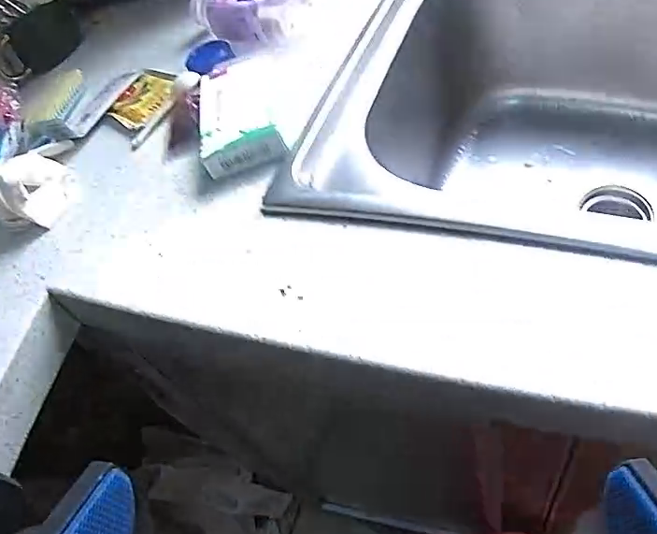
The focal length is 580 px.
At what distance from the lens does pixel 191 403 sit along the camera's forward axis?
609 millimetres

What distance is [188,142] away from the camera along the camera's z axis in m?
0.43

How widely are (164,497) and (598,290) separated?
664mm

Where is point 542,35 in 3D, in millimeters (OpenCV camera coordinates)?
(228, -256, 557)

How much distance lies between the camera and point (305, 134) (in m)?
0.39

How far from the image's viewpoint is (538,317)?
0.27 meters

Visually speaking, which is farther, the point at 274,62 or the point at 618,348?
the point at 274,62

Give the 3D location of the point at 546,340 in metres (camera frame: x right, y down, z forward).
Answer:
(0.103, 0.035, 0.257)

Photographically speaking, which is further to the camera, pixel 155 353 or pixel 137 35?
pixel 137 35

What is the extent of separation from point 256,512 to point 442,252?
676 millimetres

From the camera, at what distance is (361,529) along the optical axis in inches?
36.67

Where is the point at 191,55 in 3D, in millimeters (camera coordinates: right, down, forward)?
(-126, -191, 485)

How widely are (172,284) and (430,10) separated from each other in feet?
1.17

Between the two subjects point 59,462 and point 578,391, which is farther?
point 59,462

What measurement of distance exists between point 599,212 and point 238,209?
1.203ft

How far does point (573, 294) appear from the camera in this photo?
0.27 meters

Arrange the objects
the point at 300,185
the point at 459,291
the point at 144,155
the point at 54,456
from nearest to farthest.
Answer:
the point at 459,291, the point at 300,185, the point at 144,155, the point at 54,456

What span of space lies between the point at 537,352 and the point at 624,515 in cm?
17.2

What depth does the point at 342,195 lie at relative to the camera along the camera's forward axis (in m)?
0.34

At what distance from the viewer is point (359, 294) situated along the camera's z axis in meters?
0.30

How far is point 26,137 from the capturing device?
1.715 feet

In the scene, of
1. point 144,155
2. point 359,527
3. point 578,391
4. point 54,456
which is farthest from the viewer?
point 359,527

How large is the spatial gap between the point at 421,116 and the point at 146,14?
374mm
